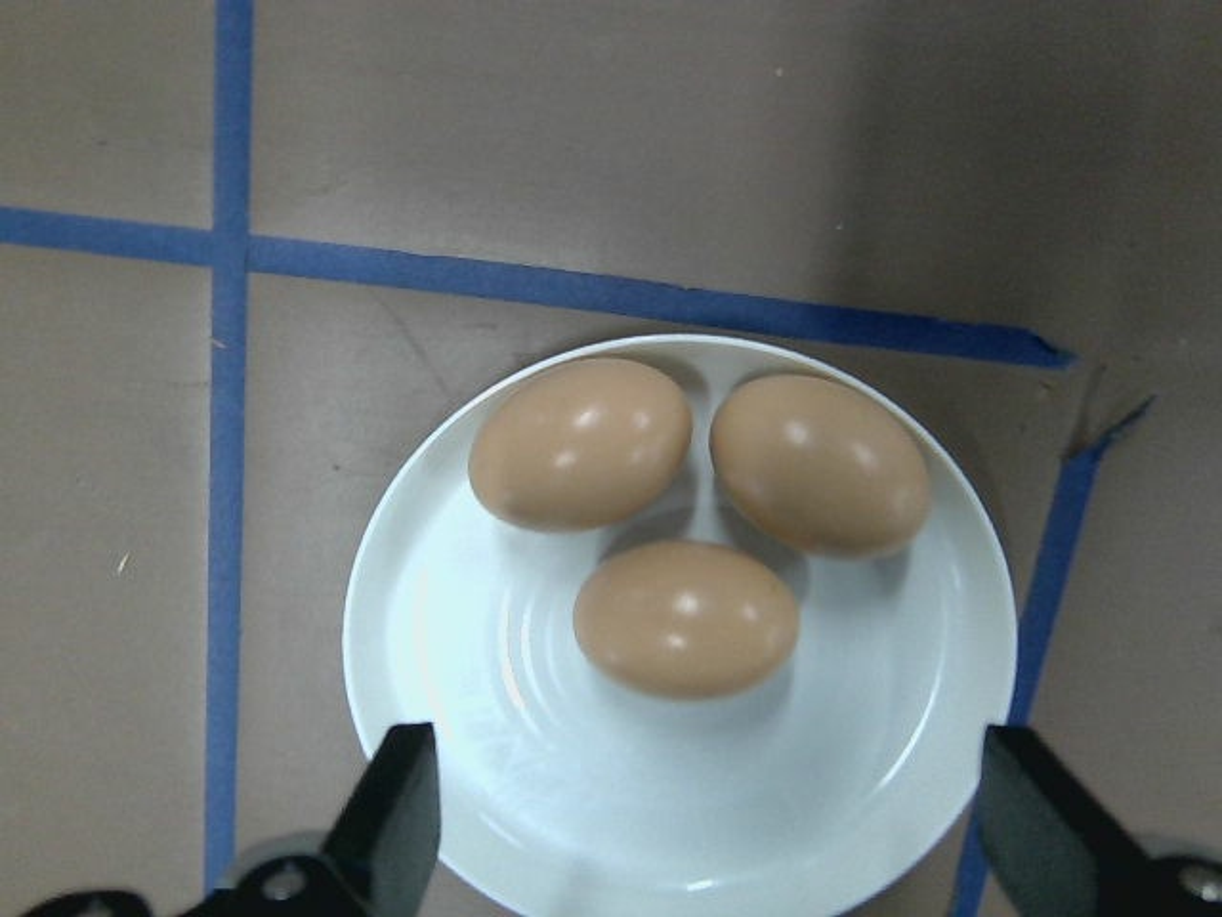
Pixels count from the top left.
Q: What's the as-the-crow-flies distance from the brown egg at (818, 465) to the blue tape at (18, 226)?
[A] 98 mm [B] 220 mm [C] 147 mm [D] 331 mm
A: [B]
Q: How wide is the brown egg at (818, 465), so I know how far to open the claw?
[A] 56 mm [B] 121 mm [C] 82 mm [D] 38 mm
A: [A]
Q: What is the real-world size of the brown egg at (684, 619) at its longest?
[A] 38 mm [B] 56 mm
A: [B]
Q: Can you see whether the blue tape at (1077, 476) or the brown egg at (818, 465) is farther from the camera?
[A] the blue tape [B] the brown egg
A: [A]
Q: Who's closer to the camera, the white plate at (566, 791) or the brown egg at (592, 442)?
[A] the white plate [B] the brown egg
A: [B]
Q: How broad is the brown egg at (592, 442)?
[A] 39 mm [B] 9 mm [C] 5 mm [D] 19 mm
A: [A]
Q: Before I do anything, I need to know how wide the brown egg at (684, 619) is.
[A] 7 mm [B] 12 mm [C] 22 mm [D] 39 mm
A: [D]
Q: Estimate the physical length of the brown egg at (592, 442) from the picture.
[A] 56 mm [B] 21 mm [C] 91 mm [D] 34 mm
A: [A]
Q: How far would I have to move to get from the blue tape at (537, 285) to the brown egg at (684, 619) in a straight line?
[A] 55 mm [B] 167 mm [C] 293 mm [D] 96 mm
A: [D]
